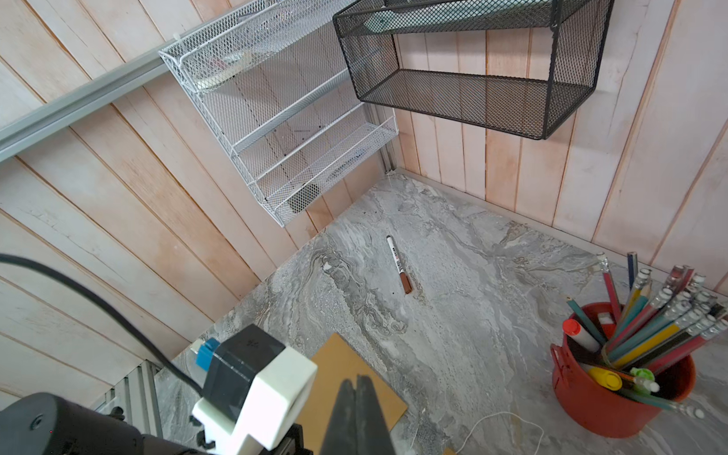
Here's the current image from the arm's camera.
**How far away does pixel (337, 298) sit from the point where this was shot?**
58.8 centimeters

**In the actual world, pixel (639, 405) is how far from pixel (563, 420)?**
11.3 centimeters

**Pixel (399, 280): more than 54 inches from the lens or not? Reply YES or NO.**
NO

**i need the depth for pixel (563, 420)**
36.4 centimeters

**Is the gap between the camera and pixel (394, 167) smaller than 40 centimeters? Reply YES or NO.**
NO

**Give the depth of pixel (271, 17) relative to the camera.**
46.0 centimeters

